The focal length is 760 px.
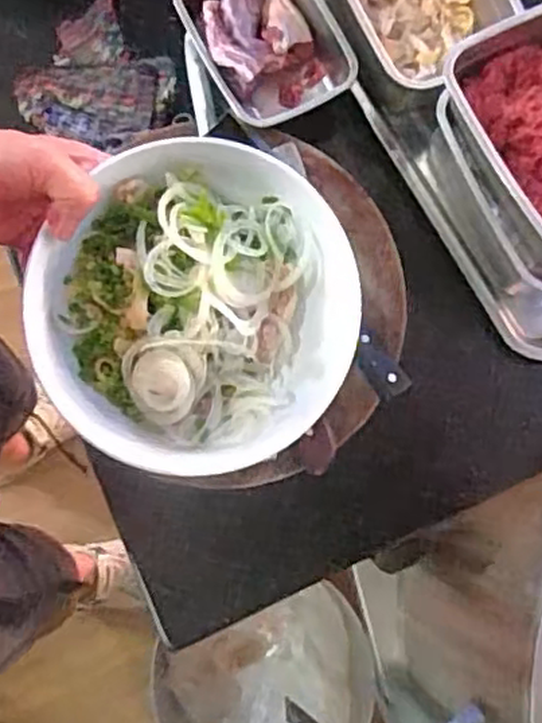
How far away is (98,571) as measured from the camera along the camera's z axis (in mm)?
1239

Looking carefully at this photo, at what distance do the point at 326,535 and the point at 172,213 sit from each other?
368mm

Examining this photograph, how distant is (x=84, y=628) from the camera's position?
135.2 centimetres

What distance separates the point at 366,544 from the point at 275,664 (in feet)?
2.104

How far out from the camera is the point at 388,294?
702 mm

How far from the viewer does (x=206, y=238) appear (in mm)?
450

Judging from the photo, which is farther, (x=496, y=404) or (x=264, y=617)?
(x=264, y=617)

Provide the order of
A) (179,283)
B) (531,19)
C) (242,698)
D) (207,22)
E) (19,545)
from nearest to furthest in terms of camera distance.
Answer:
(179,283)
(531,19)
(207,22)
(19,545)
(242,698)

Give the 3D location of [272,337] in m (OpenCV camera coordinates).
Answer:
(0.000, -0.016, 0.482)

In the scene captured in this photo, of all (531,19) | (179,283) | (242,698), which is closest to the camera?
(179,283)

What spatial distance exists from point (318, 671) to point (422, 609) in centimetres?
24.3

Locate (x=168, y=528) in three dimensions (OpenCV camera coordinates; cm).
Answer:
(-9.4, 14.9, 70.8)

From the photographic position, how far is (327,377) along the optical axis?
1.523 feet

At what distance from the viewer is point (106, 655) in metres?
1.346

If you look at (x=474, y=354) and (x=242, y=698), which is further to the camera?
(x=242, y=698)

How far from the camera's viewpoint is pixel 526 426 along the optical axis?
0.726 metres

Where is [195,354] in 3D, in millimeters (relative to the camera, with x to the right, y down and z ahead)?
(-46, -5, 460)

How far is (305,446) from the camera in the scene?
66.9 cm

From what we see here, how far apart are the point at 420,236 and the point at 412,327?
0.098 m

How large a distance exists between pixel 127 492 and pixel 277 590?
160mm

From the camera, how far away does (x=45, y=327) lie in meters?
0.454

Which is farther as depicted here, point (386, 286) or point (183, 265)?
point (386, 286)

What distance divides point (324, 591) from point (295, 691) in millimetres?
153
